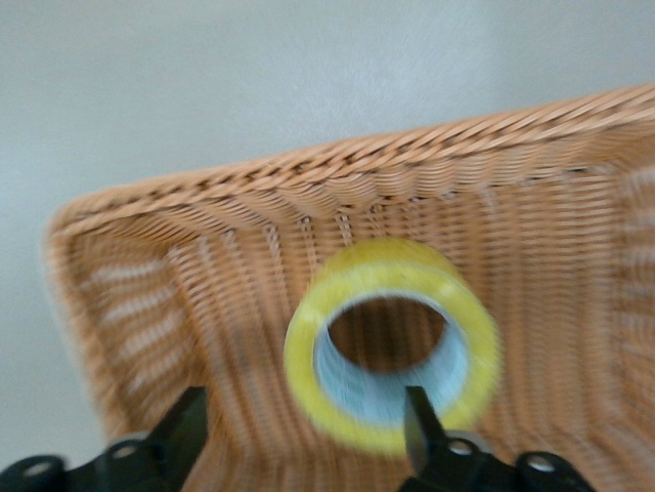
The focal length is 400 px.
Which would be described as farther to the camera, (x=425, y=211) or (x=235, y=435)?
(x=235, y=435)

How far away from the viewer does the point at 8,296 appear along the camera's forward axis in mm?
285

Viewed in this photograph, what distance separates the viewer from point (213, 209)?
0.203m

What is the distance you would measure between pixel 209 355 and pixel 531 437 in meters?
0.225

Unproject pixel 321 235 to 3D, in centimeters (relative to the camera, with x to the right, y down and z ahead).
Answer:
(-0.5, -0.9, 24.3)

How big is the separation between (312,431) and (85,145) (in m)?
0.244

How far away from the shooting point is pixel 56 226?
194 mm

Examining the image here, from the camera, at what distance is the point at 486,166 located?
20.0cm

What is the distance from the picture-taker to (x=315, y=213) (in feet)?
0.767

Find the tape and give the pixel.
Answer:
(384, 354)

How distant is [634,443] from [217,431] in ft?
0.896

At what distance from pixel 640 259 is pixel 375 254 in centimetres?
15.3

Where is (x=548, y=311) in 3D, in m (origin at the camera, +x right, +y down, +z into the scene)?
(0.135, 0.038, 0.244)

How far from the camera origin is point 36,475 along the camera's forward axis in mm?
97

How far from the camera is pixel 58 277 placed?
0.659ft

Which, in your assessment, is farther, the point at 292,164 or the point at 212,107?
the point at 212,107

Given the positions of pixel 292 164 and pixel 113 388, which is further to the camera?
pixel 113 388

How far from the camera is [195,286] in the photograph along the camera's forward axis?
10.20 inches
